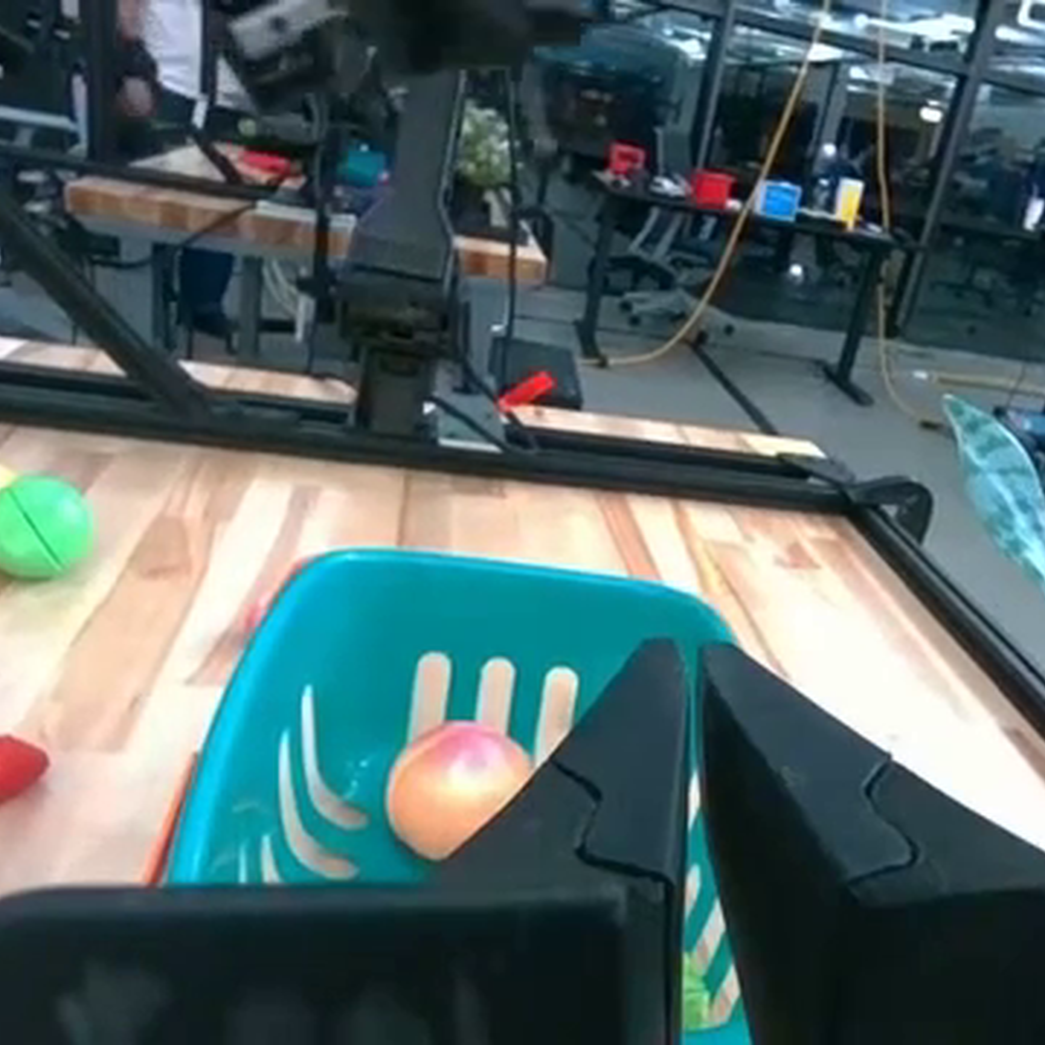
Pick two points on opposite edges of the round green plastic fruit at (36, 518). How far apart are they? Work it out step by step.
Actual span: about 6.1 cm
Endpoints: (36, 477), (36, 579)
Apparent span = 579 - 477 = 102 px
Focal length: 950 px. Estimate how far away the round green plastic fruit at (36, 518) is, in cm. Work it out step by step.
Depth = focal length * actual span / apparent span = 950 * 6.1 / 102 = 56.8 cm
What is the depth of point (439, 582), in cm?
45.3
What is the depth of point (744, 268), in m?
3.883
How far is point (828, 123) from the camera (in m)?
3.853
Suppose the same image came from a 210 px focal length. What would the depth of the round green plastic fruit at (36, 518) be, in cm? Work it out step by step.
Depth = focal length * actual span / apparent span = 210 * 6.1 / 102 = 12.6 cm
